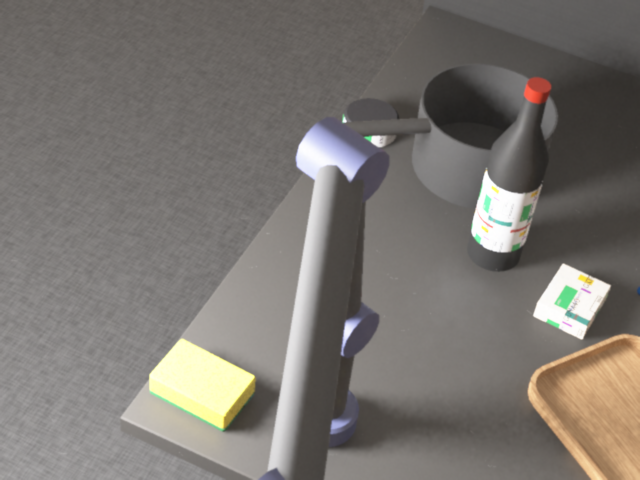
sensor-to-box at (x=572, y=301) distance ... 169 cm.
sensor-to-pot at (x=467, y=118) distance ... 196 cm.
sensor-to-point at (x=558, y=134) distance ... 198 cm.
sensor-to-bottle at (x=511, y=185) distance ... 164 cm.
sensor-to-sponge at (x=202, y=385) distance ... 153 cm.
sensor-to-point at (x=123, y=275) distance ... 268 cm.
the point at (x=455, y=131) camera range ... 195 cm.
